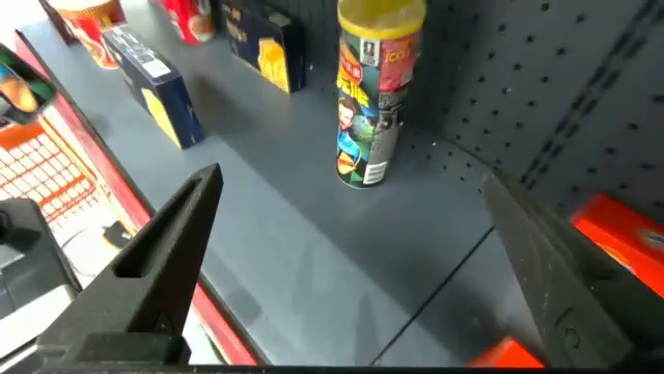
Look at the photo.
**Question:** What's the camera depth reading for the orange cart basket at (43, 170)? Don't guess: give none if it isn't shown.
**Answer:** The distance from the camera to the orange cart basket at (43, 170) is 74.6 centimeters.

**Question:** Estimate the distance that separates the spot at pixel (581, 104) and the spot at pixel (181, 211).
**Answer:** As the crow flies, the spot at pixel (581, 104) to the spot at pixel (181, 211) is 30.6 centimeters.

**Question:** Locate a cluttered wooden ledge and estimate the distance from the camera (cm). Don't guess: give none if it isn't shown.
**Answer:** none

